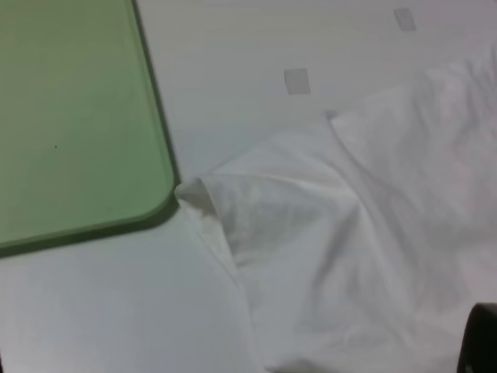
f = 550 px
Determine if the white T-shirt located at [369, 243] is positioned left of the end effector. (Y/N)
N
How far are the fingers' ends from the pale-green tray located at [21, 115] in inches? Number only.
15.0
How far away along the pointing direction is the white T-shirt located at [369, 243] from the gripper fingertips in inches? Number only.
10.1
